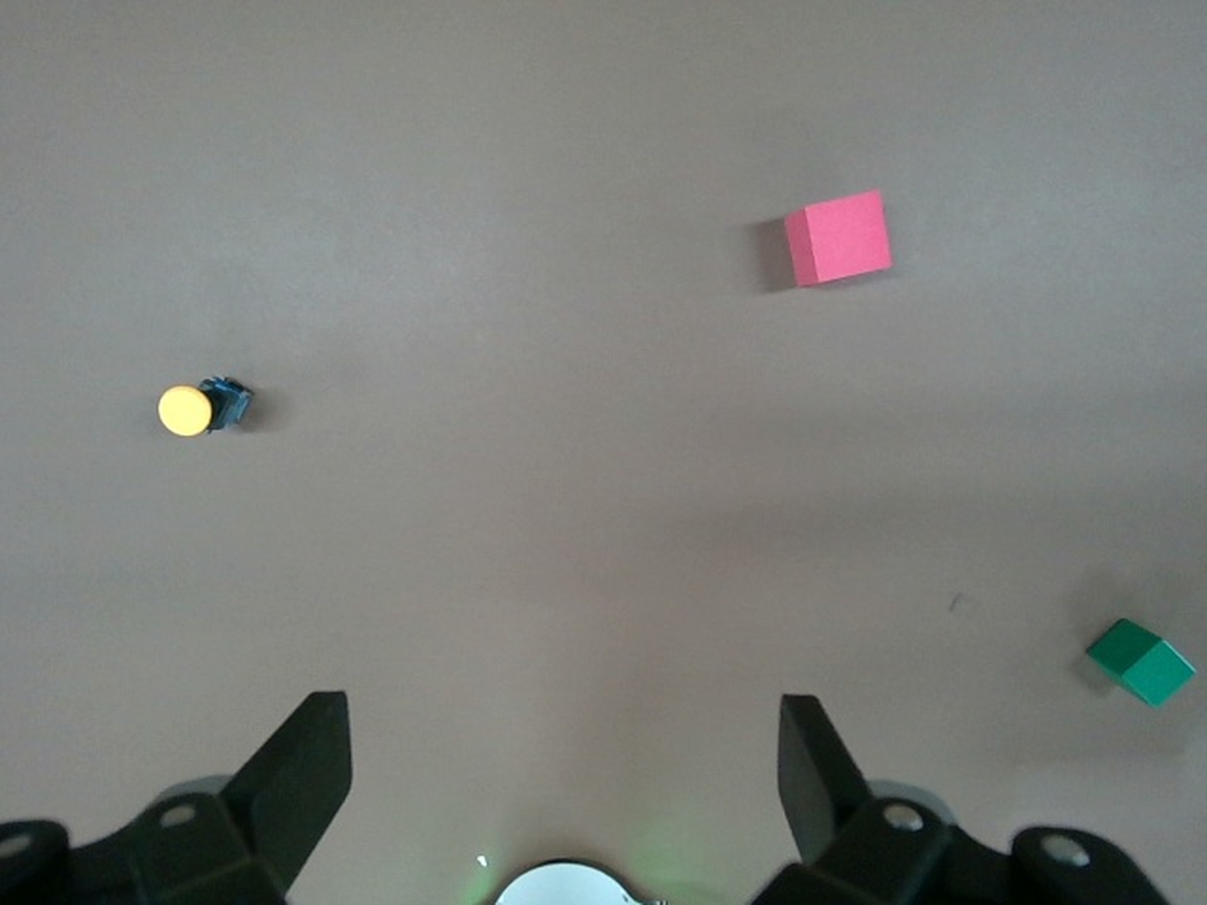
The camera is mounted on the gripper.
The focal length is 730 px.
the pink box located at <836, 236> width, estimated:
73 mm
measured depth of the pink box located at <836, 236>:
564 mm
